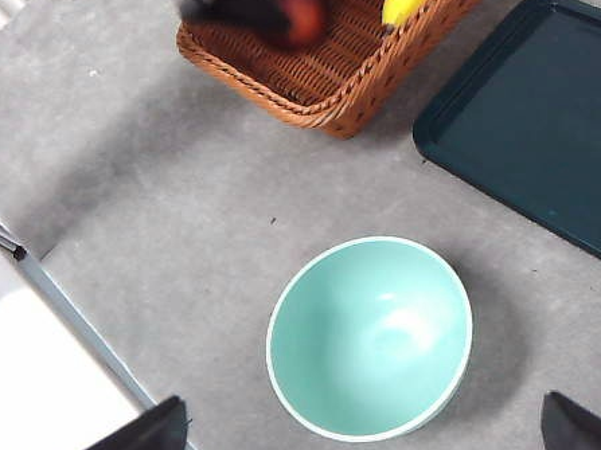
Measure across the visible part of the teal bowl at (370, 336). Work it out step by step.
Actual size ~ 12.3 cm
Edge pixels: (266, 339), (471, 339)
Size in pixels = 471 - 266 = 205 px
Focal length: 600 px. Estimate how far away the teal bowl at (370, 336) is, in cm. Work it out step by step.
Distance = focal length * actual size / size in pixels = 600 * 12.3 / 205 = 36.0 cm
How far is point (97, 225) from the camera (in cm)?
52.2
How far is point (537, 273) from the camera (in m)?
0.380
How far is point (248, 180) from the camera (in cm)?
49.1
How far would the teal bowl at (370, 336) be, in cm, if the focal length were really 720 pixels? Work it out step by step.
Distance = focal length * actual size / size in pixels = 720 * 12.3 / 205 = 43.2 cm
